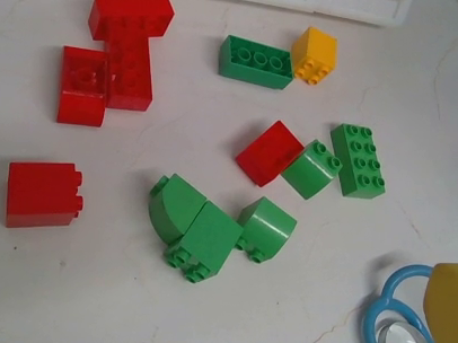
- Would a leftward swipe starting at the green brick seen at (254,62), as seen by the camera, head toward the red lego seen at (84,79)?
[A] no
[B] yes
- B
- If my eyes are on the red block seen at (43,198) and I'm where the camera is, should I glance left or right to spot the green brick seen at (254,62)?
[A] right
[B] left
- A
- Hit the red lego seen at (84,79) from its left side, as seen in the image: would it move toward the picture's middle?
[A] yes
[B] no
- A
- Is the gripper's right side, from the camera's view, the side facing the red block seen at (43,198)?
[A] yes
[B] no
- B
